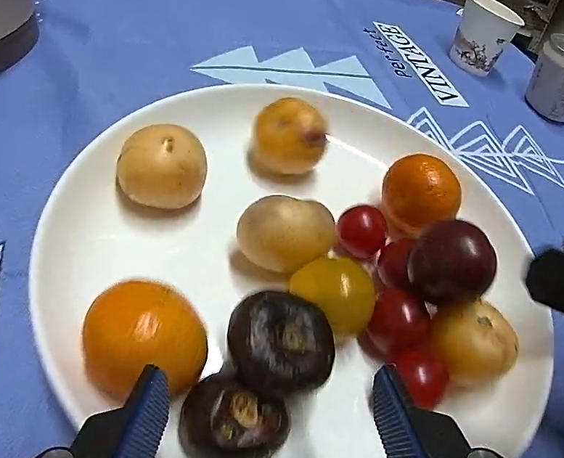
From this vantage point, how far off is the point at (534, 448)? 18.9 cm
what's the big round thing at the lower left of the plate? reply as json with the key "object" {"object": "orange"}
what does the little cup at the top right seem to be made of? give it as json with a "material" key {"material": "paper"}
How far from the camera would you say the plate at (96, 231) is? 20.6 cm
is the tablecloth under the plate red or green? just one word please blue
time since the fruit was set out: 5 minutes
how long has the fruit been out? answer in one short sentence the fruit has been out for 5 minutes.
